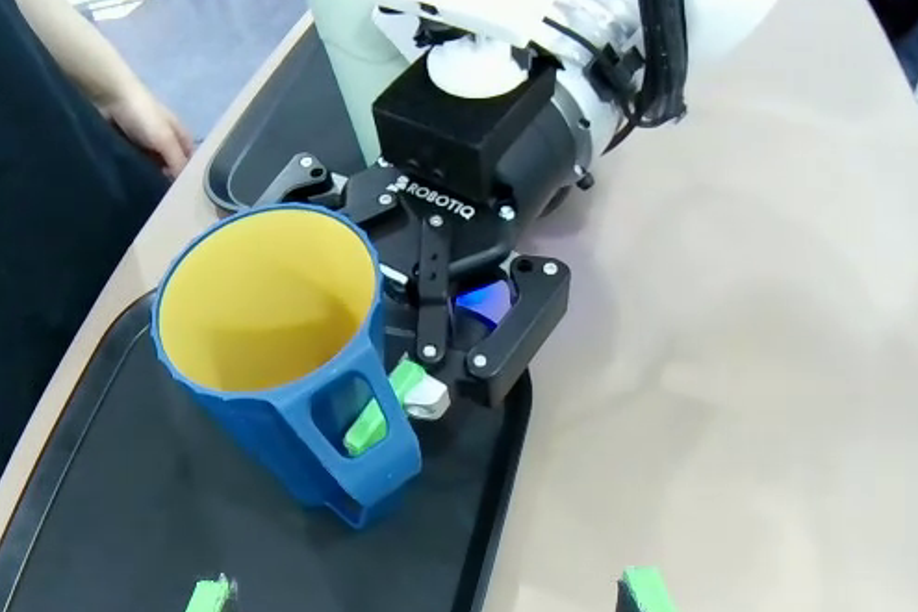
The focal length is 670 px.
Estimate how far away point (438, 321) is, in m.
0.24
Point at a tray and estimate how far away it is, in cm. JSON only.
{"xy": [140, 505], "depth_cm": 33.8}
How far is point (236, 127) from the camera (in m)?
0.48
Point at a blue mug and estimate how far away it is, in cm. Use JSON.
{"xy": [267, 325], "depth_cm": 25.1}
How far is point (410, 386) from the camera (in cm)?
24.1
